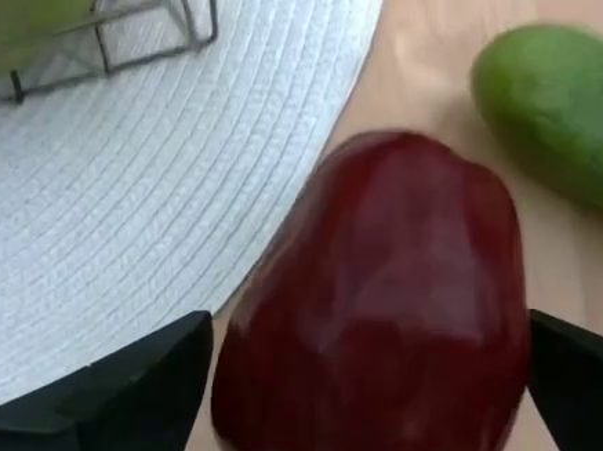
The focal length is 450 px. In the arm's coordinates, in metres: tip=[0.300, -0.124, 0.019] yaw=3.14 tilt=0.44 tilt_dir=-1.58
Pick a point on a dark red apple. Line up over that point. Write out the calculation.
Dark red apple: at (374, 317)
Going straight down, the gripper lands at: (362, 326)
Error right in the picture ≈ 0.000 m
Error up in the picture ≈ 0.004 m
Picture right, in the arm's axes = (cos(yaw), sin(yaw)) = (cos(3.14), sin(3.14)) = (-1.000, 0.002)
Picture up, in the arm's axes = (-sin(yaw), cos(yaw)) = (-0.002, -1.000)
Move = error right · picture right + error up · picture up = 0.000 · (-1.000, 0.002) + 0.004 · (-0.002, -1.000) = (0.000, -0.004) m
Target = tip + move = (0.300, -0.124) + (0.000, -0.004) = (0.300, -0.128) m
Length of the move = √(0.000² + (-0.004)²) = 0.004 m
Lined up before moving (within 0.02 m)? 0.004 < 0.02, so yes
